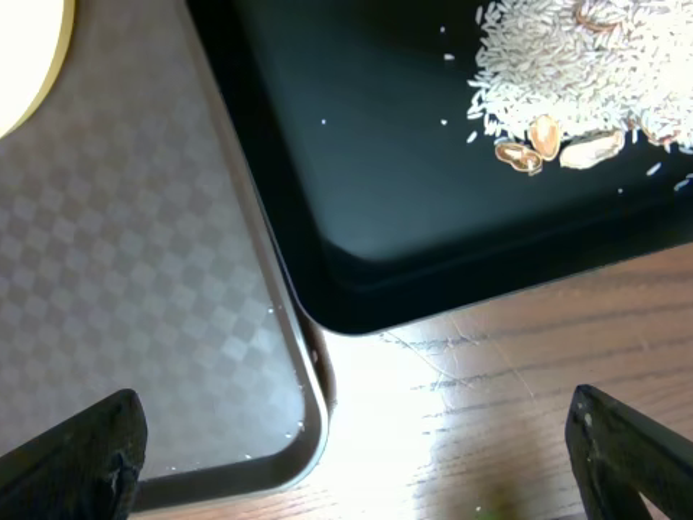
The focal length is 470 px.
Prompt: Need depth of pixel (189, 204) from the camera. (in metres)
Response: It's about 0.241 metres away.

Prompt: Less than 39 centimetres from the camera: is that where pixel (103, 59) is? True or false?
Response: true

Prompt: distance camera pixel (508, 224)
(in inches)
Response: Its depth is about 8.8 inches.

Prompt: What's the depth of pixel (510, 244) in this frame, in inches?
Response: Pixel (510, 244) sits about 8.9 inches away.

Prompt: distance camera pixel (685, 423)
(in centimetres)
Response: Approximately 23.9 centimetres.

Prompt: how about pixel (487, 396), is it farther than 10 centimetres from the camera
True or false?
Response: true

